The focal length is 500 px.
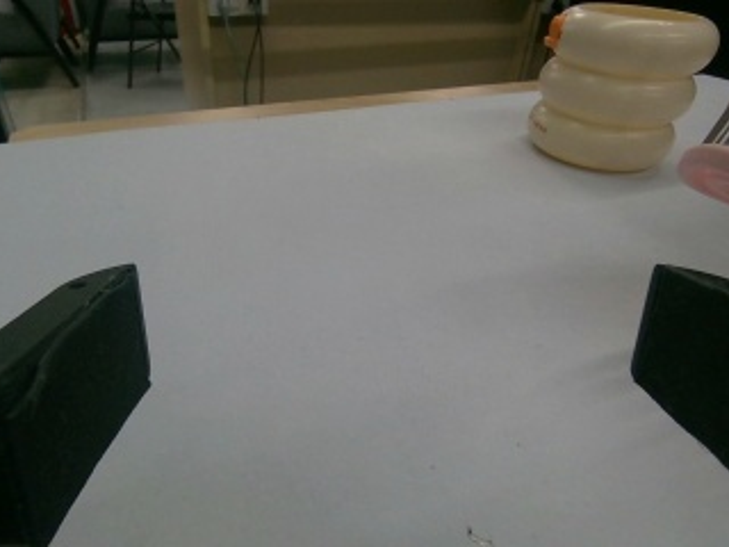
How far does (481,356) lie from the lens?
20.0cm

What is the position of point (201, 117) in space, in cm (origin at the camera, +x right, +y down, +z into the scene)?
(-16.0, -15.3, 47.4)

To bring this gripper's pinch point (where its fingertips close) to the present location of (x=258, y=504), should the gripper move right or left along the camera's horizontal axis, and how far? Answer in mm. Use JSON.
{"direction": "left", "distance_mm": 34}

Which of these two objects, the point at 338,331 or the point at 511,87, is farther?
the point at 511,87

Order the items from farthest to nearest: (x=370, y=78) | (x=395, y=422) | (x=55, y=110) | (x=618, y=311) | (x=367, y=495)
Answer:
(x=55, y=110), (x=370, y=78), (x=618, y=311), (x=395, y=422), (x=367, y=495)

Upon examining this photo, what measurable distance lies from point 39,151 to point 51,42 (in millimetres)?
3185

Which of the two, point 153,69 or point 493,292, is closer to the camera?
point 493,292

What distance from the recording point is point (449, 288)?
23.7 centimetres

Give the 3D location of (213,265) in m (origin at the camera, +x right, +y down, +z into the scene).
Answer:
(-0.074, -0.004, 0.237)

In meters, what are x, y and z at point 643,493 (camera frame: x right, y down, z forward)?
(0.086, 0.068, 0.156)

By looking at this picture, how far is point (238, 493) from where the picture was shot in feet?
0.469

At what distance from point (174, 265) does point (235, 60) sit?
1432mm

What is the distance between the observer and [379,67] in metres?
1.681

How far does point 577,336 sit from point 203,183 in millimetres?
231

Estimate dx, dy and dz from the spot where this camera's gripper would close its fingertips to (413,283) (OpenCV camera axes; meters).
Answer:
(0.020, -0.003, 0.125)

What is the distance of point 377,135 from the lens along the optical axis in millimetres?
403

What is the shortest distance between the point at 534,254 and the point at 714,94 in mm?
469

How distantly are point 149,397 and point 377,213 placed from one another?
170mm

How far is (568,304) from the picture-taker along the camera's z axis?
0.235 m

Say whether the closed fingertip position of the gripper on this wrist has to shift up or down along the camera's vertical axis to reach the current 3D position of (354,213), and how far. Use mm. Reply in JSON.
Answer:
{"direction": "up", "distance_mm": 43}

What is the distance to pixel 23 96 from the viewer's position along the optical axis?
101.95 inches

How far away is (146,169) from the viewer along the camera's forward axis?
1.063 ft

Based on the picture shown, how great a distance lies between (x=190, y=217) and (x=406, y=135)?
20.5 centimetres

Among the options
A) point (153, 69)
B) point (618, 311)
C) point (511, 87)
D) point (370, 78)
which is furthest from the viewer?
point (153, 69)

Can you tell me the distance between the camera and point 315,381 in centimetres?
18.2

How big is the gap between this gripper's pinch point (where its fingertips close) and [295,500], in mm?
70

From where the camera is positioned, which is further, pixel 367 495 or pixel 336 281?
pixel 336 281
